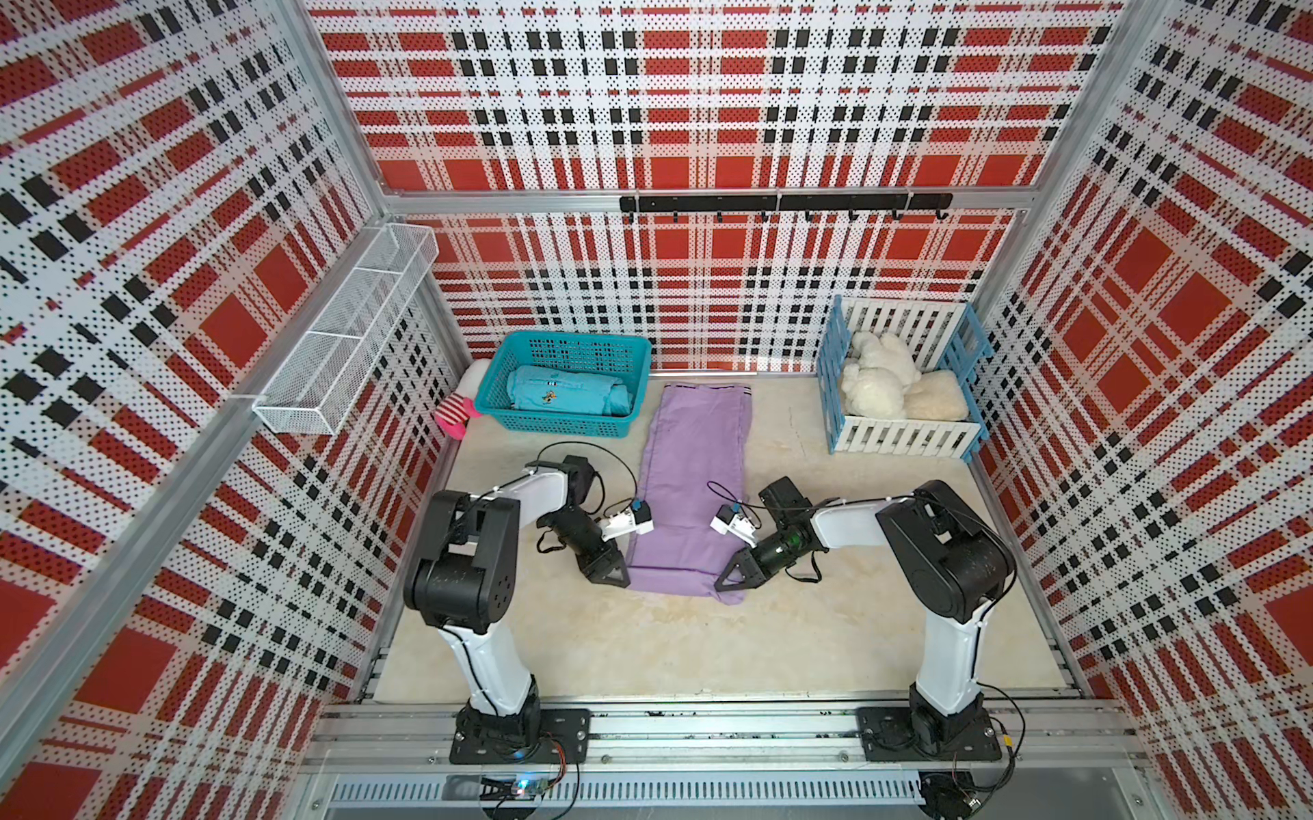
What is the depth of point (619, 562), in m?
0.833
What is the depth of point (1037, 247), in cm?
95.5
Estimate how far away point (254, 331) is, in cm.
67.0
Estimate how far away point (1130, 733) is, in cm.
76.0
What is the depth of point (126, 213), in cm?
51.2
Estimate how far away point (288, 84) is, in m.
0.722
